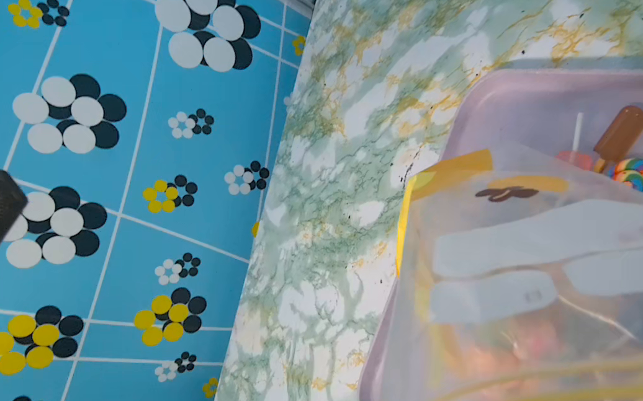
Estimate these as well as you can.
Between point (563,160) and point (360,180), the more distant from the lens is point (360,180).
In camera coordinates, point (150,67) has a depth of 63 centimetres.
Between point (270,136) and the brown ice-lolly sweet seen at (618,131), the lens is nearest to the brown ice-lolly sweet seen at (618,131).
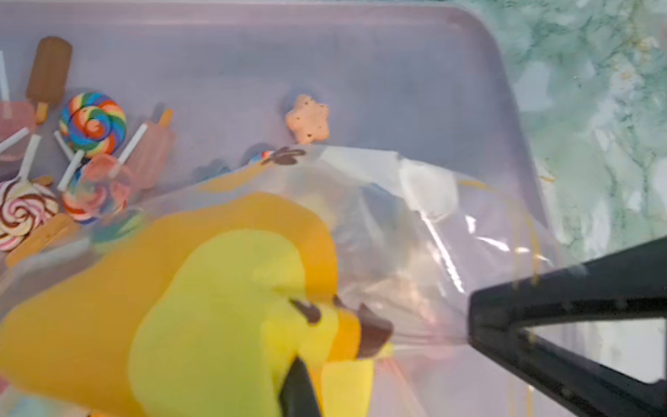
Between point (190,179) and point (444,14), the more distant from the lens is point (444,14).
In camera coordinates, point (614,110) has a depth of 43 centimetres.
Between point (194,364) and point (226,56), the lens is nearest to point (194,364).
